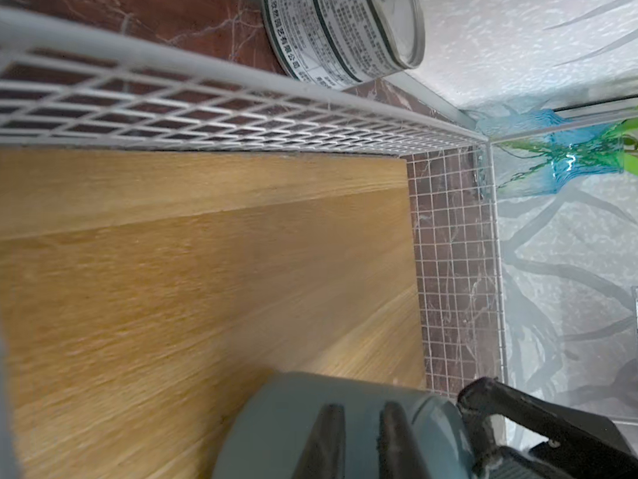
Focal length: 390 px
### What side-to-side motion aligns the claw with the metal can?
Left 0.009 m.

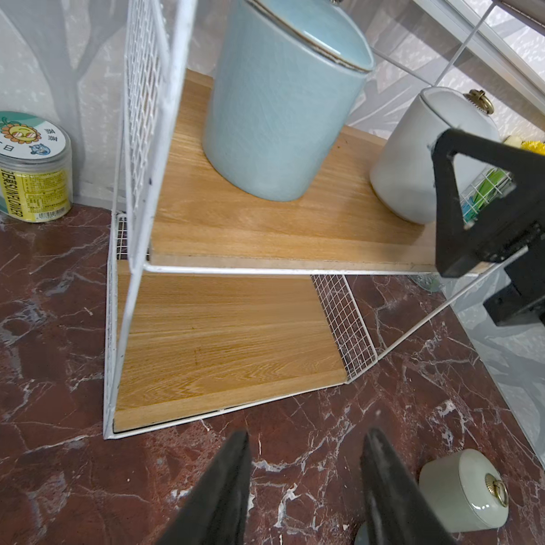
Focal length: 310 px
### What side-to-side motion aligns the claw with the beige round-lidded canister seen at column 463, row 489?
Right 0.183 m.

